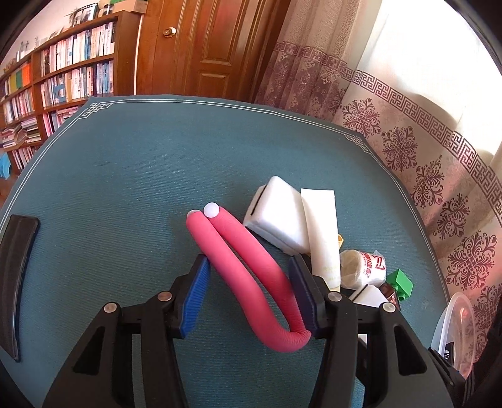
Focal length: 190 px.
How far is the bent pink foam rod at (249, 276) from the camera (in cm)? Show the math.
Real size ≈ 3.2 cm
Edges: (230, 289), (275, 260)
Apparent size = √((275 - 230)² + (289 - 260)²) = 54 px
Depth = focal length · real size / apparent size = 190 · 3.2 / 54 = 11.3 cm
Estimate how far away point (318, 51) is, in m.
0.437
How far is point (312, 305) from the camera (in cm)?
7.2
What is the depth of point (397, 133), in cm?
38.4
